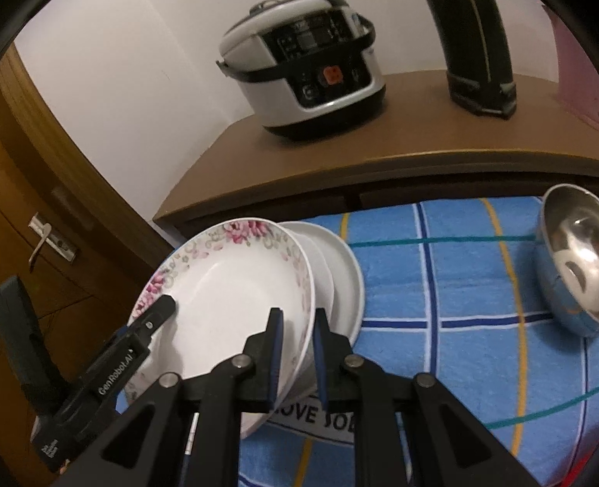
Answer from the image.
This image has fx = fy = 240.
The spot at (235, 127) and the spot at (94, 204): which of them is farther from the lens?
spot at (235, 127)
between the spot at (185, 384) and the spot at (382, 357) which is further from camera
spot at (382, 357)
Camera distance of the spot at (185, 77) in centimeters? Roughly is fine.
47
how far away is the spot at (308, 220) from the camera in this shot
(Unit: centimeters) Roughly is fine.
28
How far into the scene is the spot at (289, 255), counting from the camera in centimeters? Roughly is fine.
15
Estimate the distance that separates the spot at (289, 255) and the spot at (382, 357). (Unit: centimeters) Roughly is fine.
10
